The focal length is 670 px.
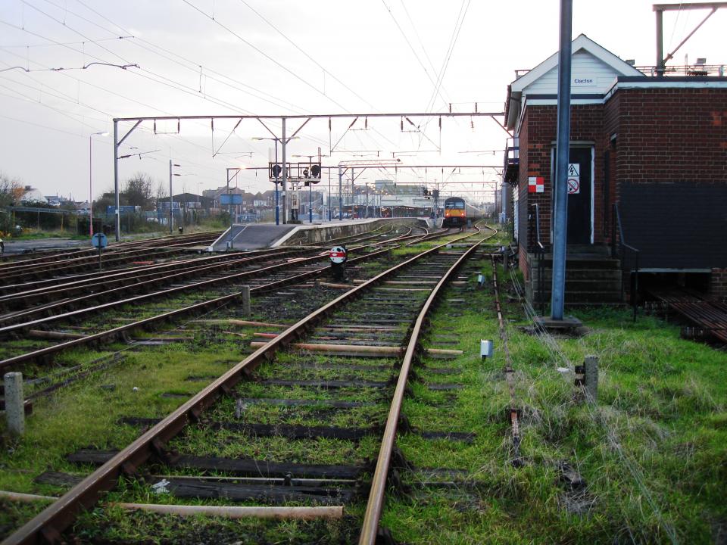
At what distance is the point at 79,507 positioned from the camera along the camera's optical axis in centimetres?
388

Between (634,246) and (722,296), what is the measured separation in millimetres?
1716

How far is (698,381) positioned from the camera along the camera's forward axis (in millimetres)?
6547

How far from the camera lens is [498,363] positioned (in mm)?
7559

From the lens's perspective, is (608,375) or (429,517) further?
(608,375)

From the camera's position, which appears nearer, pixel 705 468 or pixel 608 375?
pixel 705 468

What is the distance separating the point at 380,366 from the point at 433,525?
145 inches

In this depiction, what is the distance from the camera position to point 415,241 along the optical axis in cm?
3597

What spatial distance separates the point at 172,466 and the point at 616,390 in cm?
406

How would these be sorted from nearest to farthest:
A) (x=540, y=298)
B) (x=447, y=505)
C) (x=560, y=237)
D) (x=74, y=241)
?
(x=447, y=505) < (x=560, y=237) < (x=540, y=298) < (x=74, y=241)

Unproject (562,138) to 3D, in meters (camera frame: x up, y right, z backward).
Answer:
(1.90, 2.80, -9.38)

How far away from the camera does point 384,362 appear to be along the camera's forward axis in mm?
7770

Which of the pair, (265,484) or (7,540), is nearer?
(7,540)

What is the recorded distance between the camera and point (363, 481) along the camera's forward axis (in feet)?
14.0

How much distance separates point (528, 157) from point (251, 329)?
7.44m

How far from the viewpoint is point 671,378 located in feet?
22.6

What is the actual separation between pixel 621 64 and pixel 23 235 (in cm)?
3451

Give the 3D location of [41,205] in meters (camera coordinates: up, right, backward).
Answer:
(5.10, -24.53, -50.66)

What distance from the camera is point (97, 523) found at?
3814 mm

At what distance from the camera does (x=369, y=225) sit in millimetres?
56344

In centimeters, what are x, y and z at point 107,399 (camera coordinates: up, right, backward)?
(-120, -242, -627)

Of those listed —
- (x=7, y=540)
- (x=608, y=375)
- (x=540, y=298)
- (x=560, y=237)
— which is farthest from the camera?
(x=540, y=298)

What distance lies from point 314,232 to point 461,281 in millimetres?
19682
